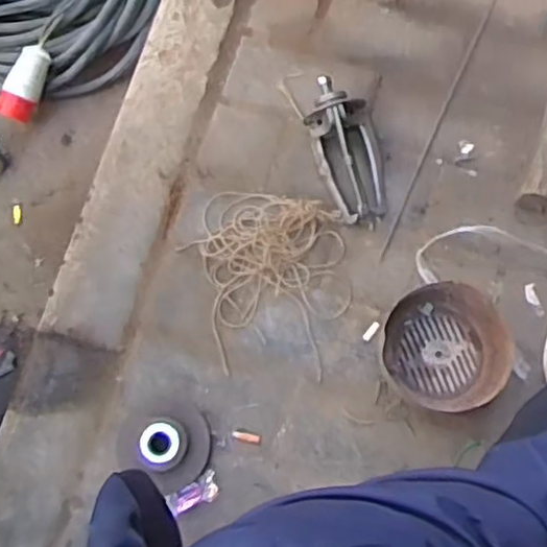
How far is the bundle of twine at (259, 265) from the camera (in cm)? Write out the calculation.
Endpoints: (228, 192), (228, 375)
Actual size ≈ 26.4 cm
Apparent size = 375 − 192 = 183 px
Focal length ≈ 710 px
Depth = focal length × actual size ÷ apparent size = 710 × 26.4 ÷ 183 = 102.4 cm
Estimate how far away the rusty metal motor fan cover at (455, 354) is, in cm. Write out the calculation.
Endpoints: (380, 346), (514, 346)
Actual size ≈ 18.5 cm
Apparent size = 514 − 380 = 134 px
Depth = focal length × actual size ÷ apparent size = 710 × 18.5 ÷ 134 = 98.0 cm
